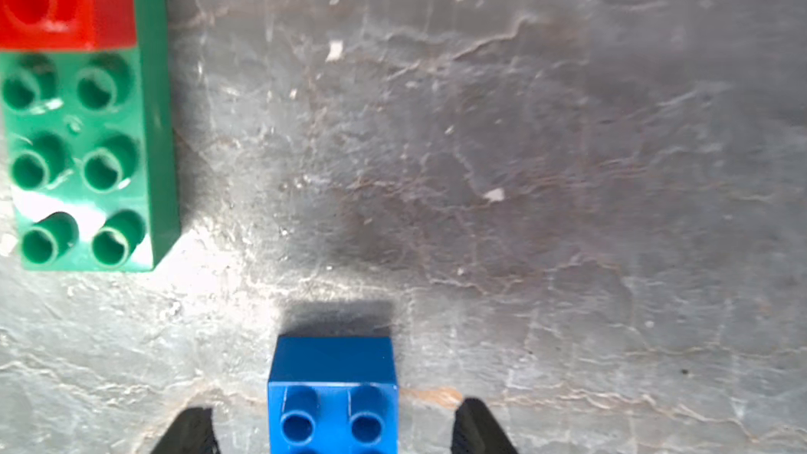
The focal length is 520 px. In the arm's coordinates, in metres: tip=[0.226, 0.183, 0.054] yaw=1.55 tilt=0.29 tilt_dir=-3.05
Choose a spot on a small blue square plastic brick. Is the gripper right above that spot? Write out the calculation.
Small blue square plastic brick: at (332, 379)
Where the gripper would land: (337, 343)
Offset right in the picture ~ -0.001 m
Offset up in the picture ~ -0.005 m
Picture right, in the arm's axes = (cos(yaw), sin(yaw)) = (cos(1.55), sin(1.55)) = (0.021, 1.000)
Picture up, in the arm's axes = (-sin(yaw), cos(yaw)) = (-1.000, 0.021)
Move = offset right * picture right + offset up * picture up = -0.001 * (0.021, 1.000) + (-0.005) * (-1.000, 0.021) = (0.005, -0.001) m
Goal = tip + move = (0.226, 0.183) + (0.005, -0.001) = (0.231, 0.182) m
Distance to move = sqrt(0.005**2 + (-0.001)**2) = 0.005 m
Lined up (within 0.02 m)? 0.005 < 0.02, so yes
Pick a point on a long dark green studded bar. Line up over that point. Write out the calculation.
Long dark green studded bar: at (86, 104)
Where the gripper would land: (337, 343)
Offset right in the picture ~ -0.052 m
Offset up in the picture ~ 0.057 m
Picture right, in the arm's axes = (cos(yaw), sin(yaw)) = (cos(1.55), sin(1.55)) = (0.021, 1.000)
Picture up, in the arm's axes = (-sin(yaw), cos(yaw)) = (-1.000, 0.021)
Move = offset right * picture right + offset up * picture up = -0.052 * (0.021, 1.000) + 0.057 * (-1.000, 0.021) = (-0.058, -0.051) m
Goal = tip + move = (0.226, 0.183) + (-0.058, -0.051) = (0.168, 0.132) m
Distance to move = sqrt((-0.058)**2 + (-0.051)**2) = 0.077 m
Lined up before moving (within 0.02 m)? 0.077 >= 0.02, so no
